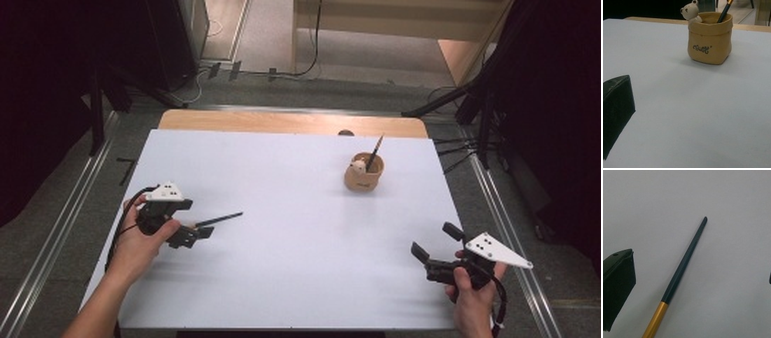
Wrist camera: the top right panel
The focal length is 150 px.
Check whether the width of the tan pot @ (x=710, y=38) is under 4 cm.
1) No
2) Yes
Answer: 1)
